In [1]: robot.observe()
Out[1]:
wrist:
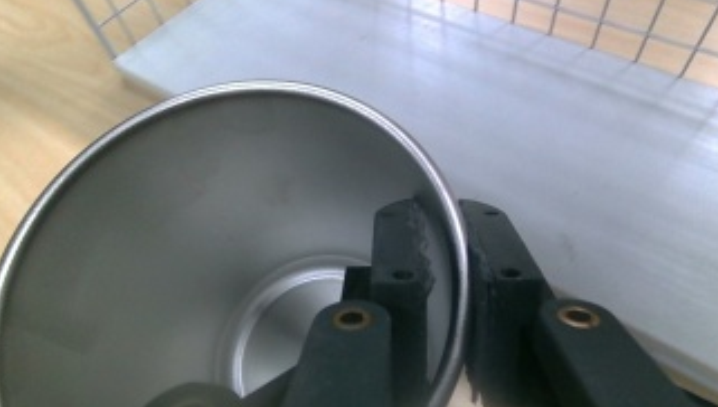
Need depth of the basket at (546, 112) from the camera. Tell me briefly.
Estimated at 25.2cm.
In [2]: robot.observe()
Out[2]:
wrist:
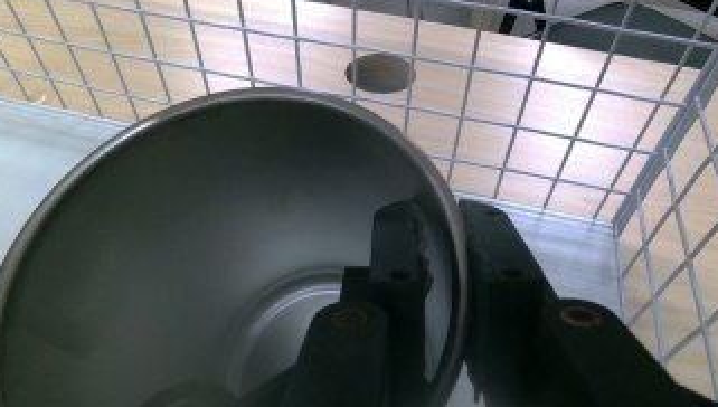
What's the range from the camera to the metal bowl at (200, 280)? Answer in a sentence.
I'd estimate 16.1cm.
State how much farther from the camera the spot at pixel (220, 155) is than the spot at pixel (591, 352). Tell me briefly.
8.2cm.
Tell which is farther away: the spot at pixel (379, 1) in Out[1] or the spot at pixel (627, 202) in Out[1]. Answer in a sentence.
The spot at pixel (379, 1) in Out[1], it's more distant.
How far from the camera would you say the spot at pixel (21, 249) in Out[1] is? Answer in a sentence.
I'd say 10.3cm.
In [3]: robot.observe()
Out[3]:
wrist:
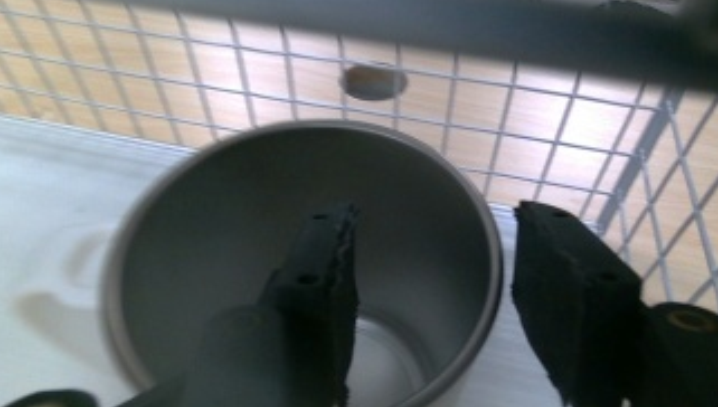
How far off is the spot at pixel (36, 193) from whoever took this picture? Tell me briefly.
Somewhere near 27.1cm.
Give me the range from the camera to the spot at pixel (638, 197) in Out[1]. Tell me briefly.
21.4cm.
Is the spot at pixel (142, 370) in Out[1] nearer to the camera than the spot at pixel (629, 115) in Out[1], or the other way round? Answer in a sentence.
The spot at pixel (142, 370) in Out[1] is in front.
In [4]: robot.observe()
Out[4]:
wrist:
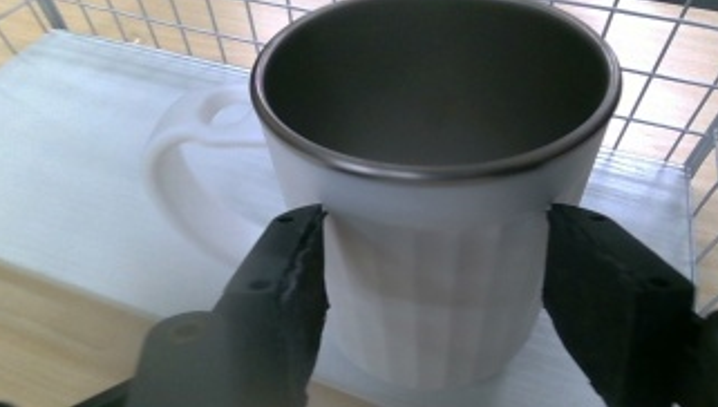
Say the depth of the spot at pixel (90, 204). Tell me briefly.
23.6cm.
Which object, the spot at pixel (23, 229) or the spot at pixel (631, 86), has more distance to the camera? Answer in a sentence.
That's the spot at pixel (631, 86).
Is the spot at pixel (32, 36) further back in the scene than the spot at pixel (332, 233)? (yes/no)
Yes.
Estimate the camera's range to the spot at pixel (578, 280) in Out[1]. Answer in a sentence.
It's about 19.4cm away.
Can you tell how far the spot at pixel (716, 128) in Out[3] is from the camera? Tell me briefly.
Roughly 30.7cm.
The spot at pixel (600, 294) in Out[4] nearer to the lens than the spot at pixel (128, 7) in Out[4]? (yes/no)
Yes.
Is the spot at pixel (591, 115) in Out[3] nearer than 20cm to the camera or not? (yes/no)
No.
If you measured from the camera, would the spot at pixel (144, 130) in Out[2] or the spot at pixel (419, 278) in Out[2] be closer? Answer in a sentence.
That would be the spot at pixel (419, 278) in Out[2].
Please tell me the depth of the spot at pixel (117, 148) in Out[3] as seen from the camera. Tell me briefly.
About 29.4cm from the camera.
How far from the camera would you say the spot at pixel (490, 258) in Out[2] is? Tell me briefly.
Roughly 8.4cm from the viewpoint.
